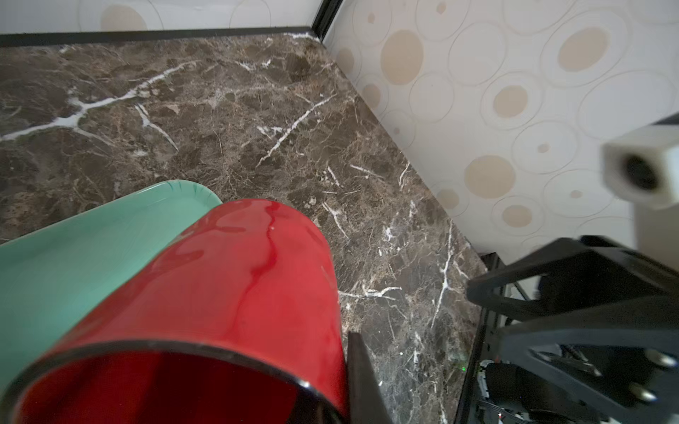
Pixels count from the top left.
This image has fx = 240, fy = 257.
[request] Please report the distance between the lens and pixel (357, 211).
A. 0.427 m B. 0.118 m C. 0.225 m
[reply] A
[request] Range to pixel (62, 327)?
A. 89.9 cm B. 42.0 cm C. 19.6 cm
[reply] C
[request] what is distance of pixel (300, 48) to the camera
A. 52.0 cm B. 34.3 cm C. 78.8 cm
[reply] A
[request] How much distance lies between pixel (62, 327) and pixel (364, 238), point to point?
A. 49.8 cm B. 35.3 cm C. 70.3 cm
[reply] B
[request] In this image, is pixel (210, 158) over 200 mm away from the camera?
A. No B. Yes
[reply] B
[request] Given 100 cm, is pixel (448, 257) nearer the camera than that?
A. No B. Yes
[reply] B
